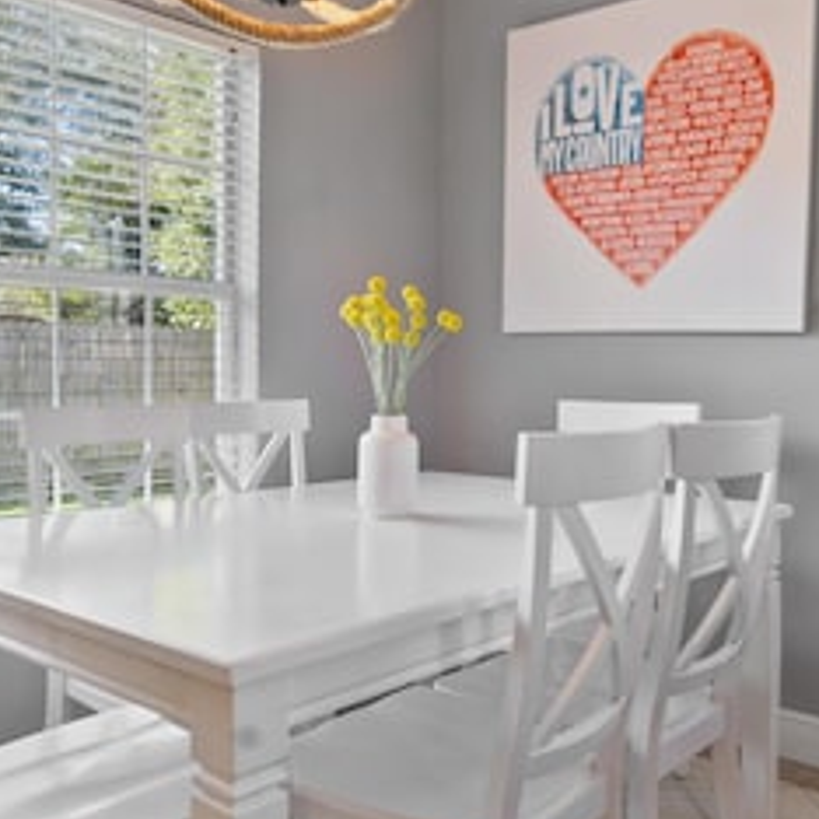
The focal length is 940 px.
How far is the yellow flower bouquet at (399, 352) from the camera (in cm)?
199.1
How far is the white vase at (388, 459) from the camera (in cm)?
201.2
